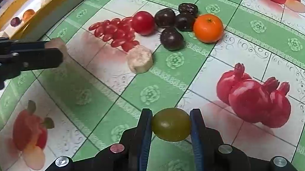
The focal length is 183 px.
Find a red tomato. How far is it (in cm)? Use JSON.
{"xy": [143, 22], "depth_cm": 21.1}
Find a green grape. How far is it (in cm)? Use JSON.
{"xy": [170, 124], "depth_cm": 10.8}
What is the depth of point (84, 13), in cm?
28.0
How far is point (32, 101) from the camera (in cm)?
20.0
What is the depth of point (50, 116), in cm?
18.7
